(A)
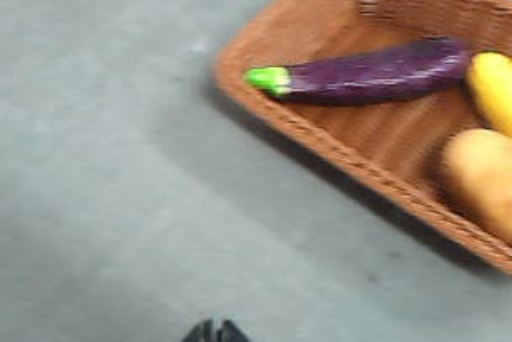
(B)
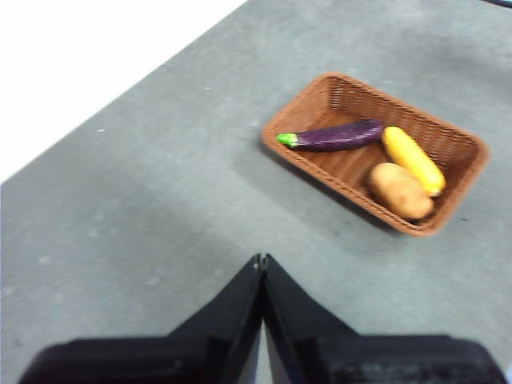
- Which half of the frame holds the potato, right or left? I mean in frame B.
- Right
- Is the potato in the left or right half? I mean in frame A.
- Right
